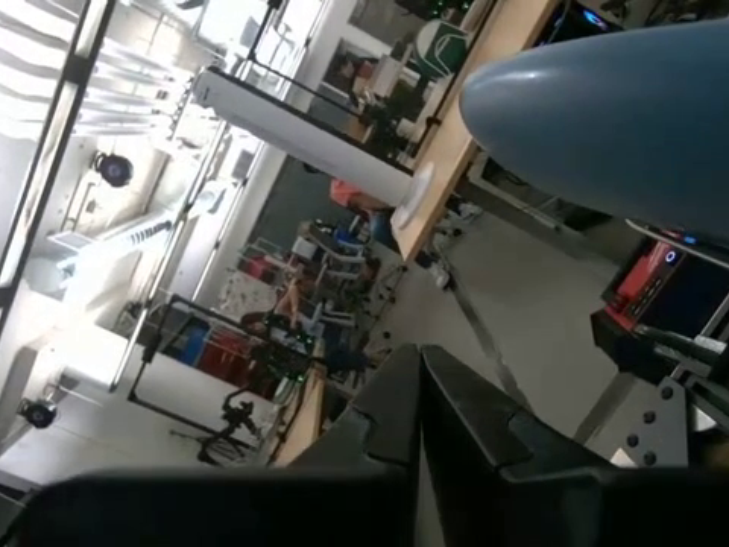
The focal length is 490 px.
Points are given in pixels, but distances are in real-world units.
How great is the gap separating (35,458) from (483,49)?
4.216 metres

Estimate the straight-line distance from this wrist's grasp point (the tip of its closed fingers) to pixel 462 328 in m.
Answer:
2.980

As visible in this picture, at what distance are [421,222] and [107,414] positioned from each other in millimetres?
3327

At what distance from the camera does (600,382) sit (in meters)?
1.659

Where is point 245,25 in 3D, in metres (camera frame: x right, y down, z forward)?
(-0.995, -2.076, 4.130)

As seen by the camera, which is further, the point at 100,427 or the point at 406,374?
the point at 100,427

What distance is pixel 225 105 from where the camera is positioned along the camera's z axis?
1.832 metres

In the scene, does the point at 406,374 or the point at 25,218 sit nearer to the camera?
the point at 406,374

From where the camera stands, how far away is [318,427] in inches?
92.41

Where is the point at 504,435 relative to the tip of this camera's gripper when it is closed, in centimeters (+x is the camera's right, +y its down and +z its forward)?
(0.6, 0.1, -4.5)

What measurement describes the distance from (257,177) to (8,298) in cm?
217.3

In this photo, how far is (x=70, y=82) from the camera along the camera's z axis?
7.465 feet

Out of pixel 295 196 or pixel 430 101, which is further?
pixel 295 196

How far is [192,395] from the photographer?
3.761 meters

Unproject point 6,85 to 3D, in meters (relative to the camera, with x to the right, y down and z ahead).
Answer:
(-1.839, -0.965, 2.552)

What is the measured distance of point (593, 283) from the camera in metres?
1.967

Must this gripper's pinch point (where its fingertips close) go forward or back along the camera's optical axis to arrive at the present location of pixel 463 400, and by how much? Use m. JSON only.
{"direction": "back", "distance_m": 0.034}

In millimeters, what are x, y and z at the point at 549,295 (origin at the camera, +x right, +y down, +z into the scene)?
(851, 102, 2245)

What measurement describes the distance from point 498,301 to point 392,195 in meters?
1.068

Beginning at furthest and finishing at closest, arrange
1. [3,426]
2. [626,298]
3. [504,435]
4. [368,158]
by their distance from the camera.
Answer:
[3,426] > [368,158] > [626,298] > [504,435]

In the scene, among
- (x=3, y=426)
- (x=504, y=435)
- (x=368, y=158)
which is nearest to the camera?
(x=504, y=435)

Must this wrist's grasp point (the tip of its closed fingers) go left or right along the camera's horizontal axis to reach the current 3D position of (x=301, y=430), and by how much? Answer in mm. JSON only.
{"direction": "left", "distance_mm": 339}

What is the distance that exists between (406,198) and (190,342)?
2521 mm

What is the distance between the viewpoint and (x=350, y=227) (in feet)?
14.362

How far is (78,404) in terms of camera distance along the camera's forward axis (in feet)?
12.500

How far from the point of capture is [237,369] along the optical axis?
3.799 metres

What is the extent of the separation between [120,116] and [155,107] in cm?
40.3
